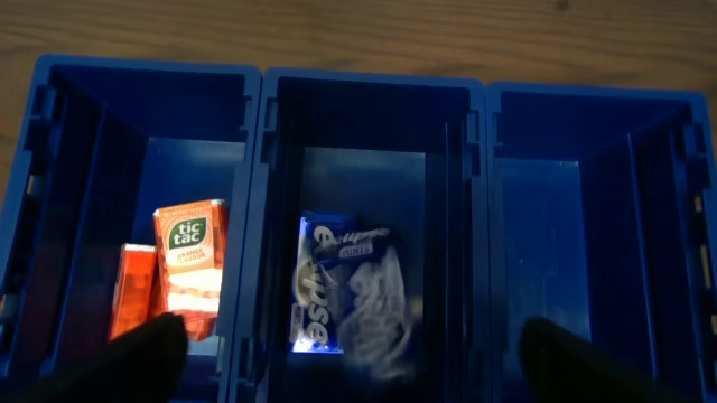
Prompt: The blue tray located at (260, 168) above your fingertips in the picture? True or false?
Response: True.

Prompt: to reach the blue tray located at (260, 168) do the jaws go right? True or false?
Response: false

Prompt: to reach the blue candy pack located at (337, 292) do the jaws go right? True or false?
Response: false

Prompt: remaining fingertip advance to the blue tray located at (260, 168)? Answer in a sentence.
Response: Moving straight along its axis, the tool tip reaches the level of the blue tray located at (260, 168) after 2.7 in.

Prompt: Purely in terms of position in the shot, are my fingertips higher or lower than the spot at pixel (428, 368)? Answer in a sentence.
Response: The fingertips are higher in the shot.

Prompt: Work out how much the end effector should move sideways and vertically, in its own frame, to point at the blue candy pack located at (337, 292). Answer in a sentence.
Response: To center the blue candy pack located at (337, 292) on the tool axis, the gripper moves 0.5 in left and 2.4 in down.

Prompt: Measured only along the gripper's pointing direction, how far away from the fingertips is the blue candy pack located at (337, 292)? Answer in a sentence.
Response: The blue candy pack located at (337, 292) lies ahead of the gripper tips, along the gripper axis, by 3.1 in.

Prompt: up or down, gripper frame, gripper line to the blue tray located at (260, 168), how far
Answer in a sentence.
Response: The up/down move of the end effector in its own frame that lines it up with the blue tray located at (260, 168) is 0.6 in up.

